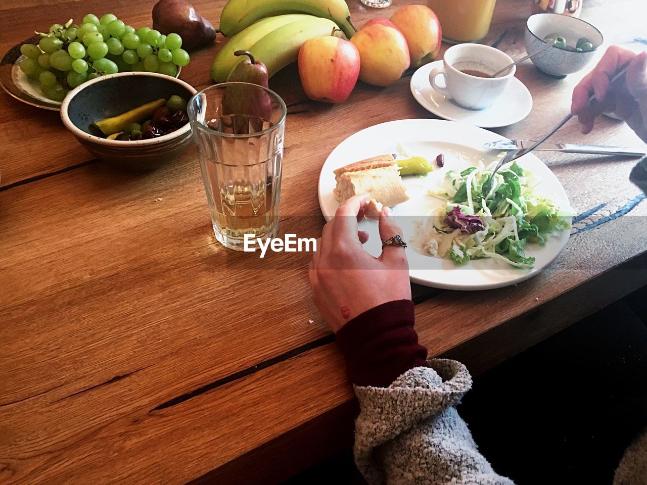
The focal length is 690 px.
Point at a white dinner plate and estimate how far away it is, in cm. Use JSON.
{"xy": [422, 204], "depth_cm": 66.3}
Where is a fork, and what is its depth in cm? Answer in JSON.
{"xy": [544, 138], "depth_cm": 74.0}
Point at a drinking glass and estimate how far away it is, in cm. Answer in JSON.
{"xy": [240, 157], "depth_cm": 58.2}
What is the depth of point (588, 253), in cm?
63.9
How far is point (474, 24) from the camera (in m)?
0.907
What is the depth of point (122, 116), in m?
0.656
